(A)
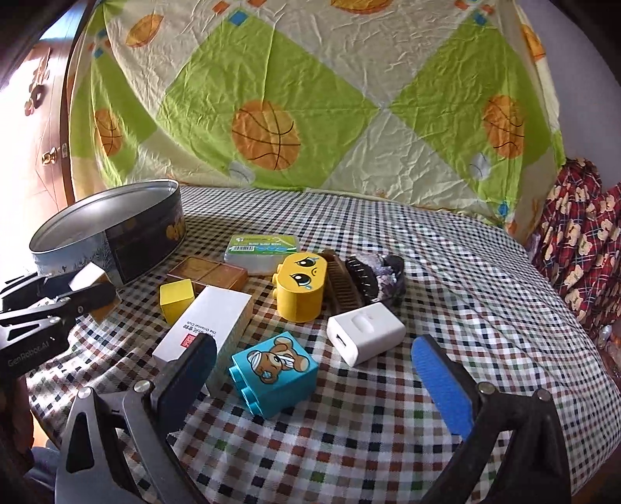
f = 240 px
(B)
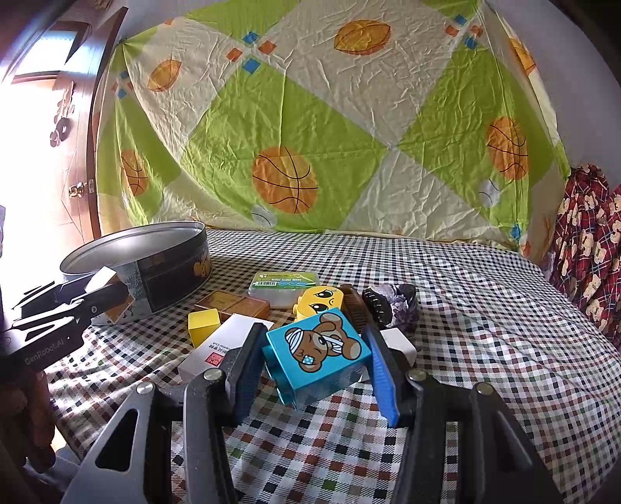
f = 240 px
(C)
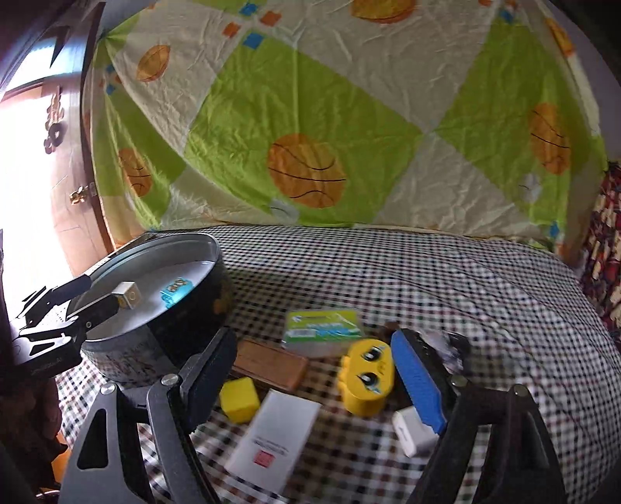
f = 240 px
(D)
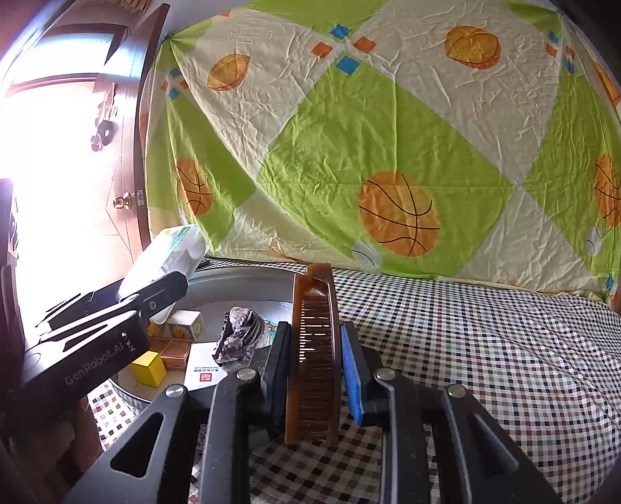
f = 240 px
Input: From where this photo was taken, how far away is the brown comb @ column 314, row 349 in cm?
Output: 10.9 cm
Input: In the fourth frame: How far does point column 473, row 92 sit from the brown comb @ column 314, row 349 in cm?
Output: 48.9 cm
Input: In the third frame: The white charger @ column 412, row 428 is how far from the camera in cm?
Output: 13.0 cm
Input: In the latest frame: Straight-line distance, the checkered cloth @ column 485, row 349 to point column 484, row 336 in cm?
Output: 2.8 cm
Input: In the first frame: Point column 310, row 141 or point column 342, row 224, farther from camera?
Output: point column 310, row 141
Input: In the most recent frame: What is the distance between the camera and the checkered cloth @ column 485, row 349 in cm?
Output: 23.2 cm
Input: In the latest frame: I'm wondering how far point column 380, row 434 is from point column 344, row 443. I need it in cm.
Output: 3.1 cm
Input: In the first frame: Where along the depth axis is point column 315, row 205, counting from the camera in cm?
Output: 44.5 cm
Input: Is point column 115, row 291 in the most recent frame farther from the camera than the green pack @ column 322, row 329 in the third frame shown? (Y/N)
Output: N
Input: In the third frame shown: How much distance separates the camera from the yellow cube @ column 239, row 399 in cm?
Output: 15.9 cm
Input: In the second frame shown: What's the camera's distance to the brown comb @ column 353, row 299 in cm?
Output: 24.9 cm
